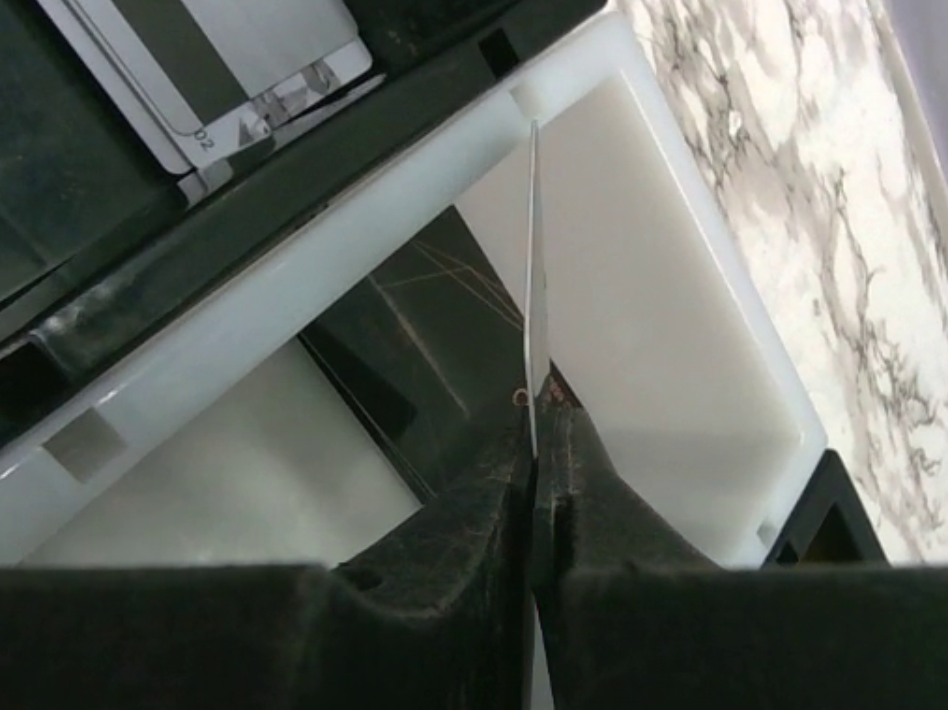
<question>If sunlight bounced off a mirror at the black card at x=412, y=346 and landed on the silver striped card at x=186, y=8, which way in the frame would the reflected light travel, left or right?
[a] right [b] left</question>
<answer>[b] left</answer>
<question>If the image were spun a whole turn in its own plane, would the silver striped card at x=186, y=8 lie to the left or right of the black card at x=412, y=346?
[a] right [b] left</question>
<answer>[b] left</answer>
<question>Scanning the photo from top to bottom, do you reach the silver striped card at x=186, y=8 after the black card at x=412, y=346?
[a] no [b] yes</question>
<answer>[a] no</answer>
